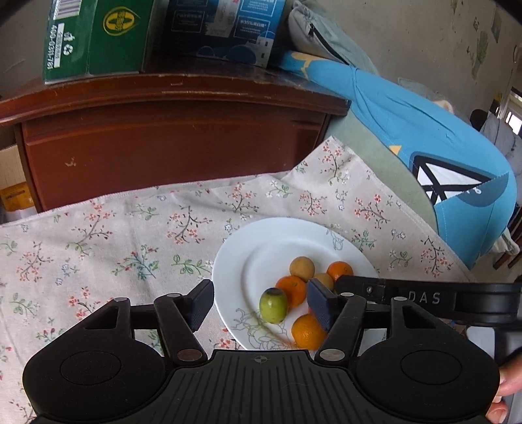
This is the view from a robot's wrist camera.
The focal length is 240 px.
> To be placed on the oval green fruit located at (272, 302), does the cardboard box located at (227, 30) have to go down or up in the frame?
down
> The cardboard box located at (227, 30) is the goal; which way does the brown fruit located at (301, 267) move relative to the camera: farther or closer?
farther
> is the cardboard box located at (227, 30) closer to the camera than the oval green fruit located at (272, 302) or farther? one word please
farther
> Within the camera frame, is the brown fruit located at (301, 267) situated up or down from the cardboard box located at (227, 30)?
down
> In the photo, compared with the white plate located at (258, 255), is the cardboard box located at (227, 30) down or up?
up
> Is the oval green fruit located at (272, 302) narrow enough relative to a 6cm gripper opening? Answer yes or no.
yes
